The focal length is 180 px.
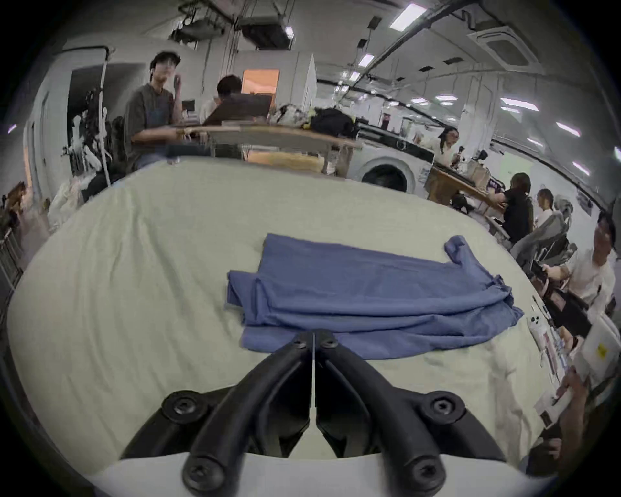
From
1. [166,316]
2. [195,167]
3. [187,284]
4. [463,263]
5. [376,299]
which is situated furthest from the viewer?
[195,167]

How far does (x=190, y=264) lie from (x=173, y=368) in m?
0.161

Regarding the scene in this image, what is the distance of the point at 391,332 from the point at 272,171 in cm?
68.9

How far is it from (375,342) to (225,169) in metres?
0.752

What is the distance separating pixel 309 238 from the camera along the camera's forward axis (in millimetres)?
369

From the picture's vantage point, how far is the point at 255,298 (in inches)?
8.04

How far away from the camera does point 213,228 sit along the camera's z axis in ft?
1.090

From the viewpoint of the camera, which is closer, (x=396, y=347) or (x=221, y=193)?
(x=396, y=347)

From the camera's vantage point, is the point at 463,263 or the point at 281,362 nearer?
the point at 281,362

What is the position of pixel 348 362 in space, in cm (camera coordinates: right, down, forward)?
(1.7, 5.0, 7.1)

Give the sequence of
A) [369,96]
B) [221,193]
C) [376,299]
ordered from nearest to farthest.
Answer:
1. [376,299]
2. [221,193]
3. [369,96]

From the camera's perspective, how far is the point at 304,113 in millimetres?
883

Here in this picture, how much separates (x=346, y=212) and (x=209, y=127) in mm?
789

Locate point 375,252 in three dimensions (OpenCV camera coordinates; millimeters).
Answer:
(133, 7, 364)

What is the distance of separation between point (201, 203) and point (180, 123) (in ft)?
2.642

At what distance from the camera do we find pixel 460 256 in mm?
377

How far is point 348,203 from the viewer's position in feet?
1.854

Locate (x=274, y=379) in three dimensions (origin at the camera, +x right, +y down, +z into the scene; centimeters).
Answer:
(-1.5, 5.4, 6.3)

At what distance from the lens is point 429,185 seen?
113.5cm

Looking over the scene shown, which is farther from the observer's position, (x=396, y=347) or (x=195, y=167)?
(x=195, y=167)

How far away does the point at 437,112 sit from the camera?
4974mm

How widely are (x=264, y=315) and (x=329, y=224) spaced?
0.287m

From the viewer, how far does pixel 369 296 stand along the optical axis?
27.2cm
